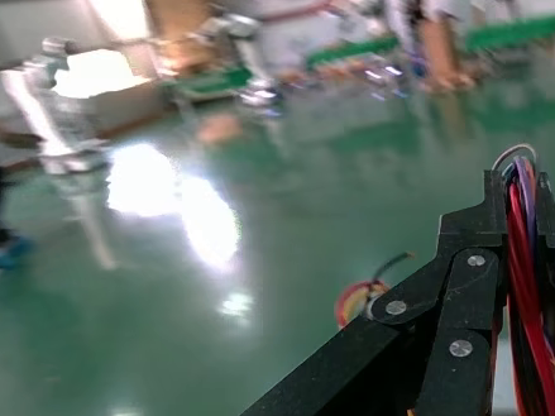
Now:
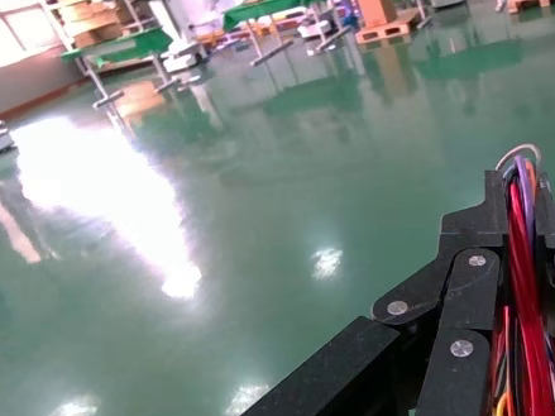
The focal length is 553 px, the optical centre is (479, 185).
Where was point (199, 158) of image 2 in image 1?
[266, 187]
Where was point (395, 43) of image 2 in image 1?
[458, 94]
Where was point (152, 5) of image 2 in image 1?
[242, 45]
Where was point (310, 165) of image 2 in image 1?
[367, 201]
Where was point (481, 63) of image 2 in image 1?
[538, 118]
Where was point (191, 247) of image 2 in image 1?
[250, 267]
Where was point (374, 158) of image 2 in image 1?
[427, 200]
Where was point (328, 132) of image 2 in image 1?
[387, 172]
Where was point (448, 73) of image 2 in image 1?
[505, 125]
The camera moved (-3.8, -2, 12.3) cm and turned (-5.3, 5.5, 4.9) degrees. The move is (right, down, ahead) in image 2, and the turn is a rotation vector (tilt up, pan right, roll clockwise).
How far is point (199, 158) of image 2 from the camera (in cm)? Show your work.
Same point in image 1: (266, 187)
Lens distortion: small
Corrected for the turn = (266, 187) rotated by (5.3, -5.5, -4.9) degrees = (201, 156)
Disparity in x = 201 - 199 = 2 px, too small to triangulate
Depth ≈ 398.8 cm
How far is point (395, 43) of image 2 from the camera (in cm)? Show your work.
Same point in image 1: (458, 94)
Lens distortion: small
Corrected for the turn = (458, 94) rotated by (5.3, -5.5, -4.9) degrees = (393, 44)
Disparity in x = 393 - 395 = -2 px, too small to triangulate
Depth ≈ 605.6 cm
